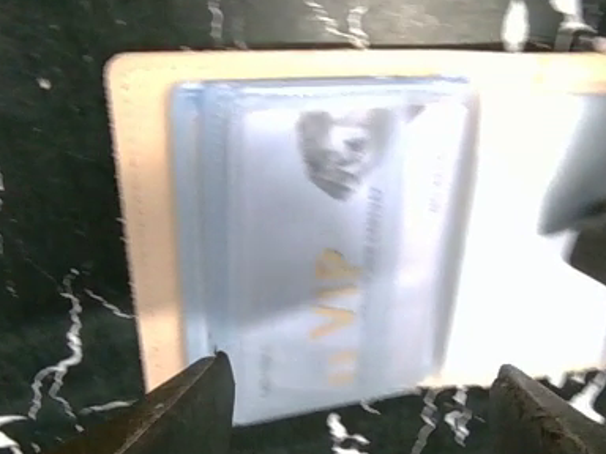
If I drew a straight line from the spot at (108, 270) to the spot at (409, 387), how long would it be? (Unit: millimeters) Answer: Roughly 94 mm in a straight line.
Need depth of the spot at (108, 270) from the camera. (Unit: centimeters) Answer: About 17.7 cm.
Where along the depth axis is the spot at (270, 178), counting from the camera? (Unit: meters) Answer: The spot at (270, 178) sits about 0.160 m away.
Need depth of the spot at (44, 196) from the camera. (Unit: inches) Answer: 6.5 in.
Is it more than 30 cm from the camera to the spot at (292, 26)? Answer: no
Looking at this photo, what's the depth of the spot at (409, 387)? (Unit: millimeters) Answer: Estimated at 204 mm.
